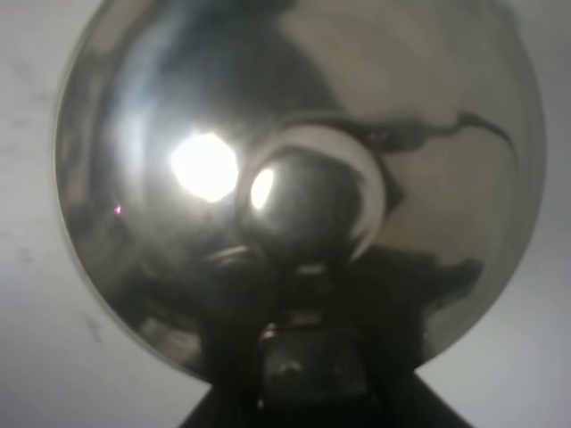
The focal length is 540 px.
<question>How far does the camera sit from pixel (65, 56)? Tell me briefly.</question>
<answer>246 mm from the camera.</answer>
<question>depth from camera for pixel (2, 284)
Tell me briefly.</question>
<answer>Looks like 256 mm.</answer>
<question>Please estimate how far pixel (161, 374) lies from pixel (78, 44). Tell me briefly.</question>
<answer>Best guess: 159 mm.</answer>
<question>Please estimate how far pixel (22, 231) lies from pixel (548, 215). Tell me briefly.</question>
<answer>Close to 253 mm.</answer>
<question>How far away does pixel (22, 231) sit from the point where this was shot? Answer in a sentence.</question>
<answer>It's about 254 mm away.</answer>
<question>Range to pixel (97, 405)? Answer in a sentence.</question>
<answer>I'd estimate 267 mm.</answer>
